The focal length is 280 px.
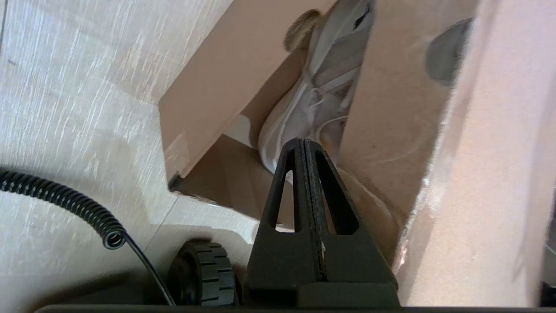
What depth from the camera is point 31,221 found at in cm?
35.1

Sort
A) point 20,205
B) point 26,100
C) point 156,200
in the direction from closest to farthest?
point 26,100 → point 20,205 → point 156,200

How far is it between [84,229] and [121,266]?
0.121m

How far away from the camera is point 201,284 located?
0.407 meters

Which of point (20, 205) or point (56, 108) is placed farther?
point (20, 205)

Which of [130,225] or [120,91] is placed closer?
[120,91]

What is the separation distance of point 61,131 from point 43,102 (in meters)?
0.035

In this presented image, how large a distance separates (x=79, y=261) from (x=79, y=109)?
276mm

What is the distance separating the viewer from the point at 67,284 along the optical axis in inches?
18.03

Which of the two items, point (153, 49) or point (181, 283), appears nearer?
point (153, 49)

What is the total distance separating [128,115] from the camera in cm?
31.1

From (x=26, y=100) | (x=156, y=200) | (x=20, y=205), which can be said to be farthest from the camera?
(x=156, y=200)

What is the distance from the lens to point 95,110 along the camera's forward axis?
29.3 centimetres

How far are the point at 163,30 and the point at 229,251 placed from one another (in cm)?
43.2

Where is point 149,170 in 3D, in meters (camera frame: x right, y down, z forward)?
(-0.168, 0.014, 0.371)

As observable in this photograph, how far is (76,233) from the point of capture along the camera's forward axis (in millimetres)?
393

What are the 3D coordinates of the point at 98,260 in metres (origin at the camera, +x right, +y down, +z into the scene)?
(-0.285, 0.162, 0.449)

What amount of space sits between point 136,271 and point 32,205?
0.744 ft

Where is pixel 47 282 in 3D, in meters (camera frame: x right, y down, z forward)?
(-0.355, 0.192, 0.436)

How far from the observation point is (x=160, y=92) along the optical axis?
0.306 meters

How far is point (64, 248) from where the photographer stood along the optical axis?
0.403 metres

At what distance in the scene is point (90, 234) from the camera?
405mm

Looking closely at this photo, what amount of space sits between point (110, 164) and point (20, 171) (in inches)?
3.35
